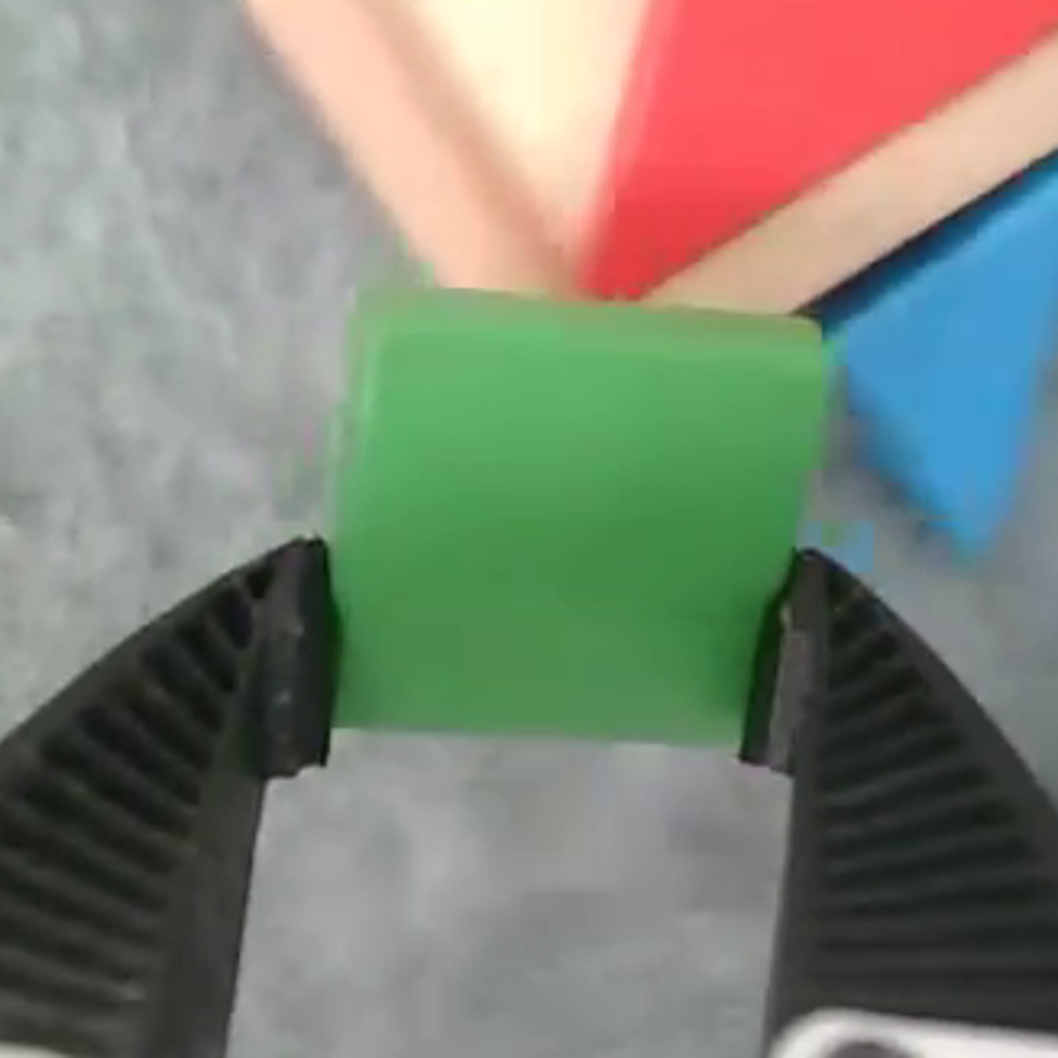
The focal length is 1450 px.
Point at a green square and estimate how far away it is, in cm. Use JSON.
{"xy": [571, 480], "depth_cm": 12.3}
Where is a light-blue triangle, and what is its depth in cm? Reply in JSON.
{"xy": [946, 334], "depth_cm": 15.7}
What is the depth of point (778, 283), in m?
0.153
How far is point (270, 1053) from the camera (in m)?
0.189
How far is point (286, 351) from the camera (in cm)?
16.3
